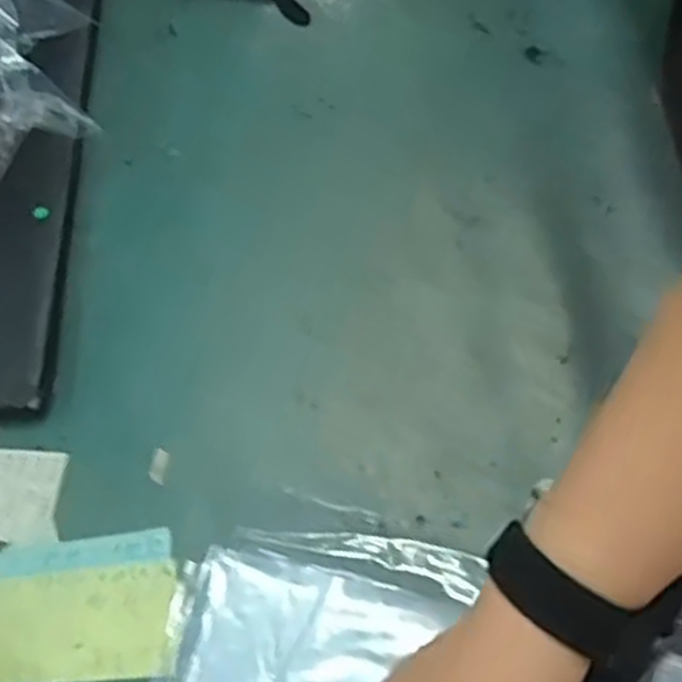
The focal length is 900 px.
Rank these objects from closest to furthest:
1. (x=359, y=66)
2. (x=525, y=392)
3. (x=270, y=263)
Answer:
1. (x=525, y=392)
2. (x=270, y=263)
3. (x=359, y=66)

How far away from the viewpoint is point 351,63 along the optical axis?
2.345 ft

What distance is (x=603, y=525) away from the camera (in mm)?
335

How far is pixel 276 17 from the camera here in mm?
739

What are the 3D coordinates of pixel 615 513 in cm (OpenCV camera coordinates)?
(10.2, 6.3, 33.5)

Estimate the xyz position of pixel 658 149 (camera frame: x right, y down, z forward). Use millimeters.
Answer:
(232, -141, 650)

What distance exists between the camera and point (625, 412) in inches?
13.27

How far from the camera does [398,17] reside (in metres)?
0.73

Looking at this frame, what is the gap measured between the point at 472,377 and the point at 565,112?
233 mm

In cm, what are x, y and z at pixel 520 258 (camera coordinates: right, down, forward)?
(12.4, -5.7, 61.6)

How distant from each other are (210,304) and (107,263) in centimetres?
8.6

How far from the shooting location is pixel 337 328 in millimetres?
600

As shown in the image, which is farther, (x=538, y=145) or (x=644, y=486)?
(x=538, y=145)

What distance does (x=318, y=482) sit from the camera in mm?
547

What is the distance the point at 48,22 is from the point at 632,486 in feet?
1.83

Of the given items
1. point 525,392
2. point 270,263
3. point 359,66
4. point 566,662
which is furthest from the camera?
point 359,66

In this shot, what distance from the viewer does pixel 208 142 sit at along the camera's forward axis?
26.89 inches

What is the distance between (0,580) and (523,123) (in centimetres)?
47.4

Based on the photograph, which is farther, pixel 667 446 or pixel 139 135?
pixel 139 135

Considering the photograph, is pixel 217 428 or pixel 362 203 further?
pixel 362 203

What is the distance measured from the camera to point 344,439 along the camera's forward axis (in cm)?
56.1

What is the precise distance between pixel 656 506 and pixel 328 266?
336 millimetres

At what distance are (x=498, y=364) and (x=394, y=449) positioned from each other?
0.09 metres
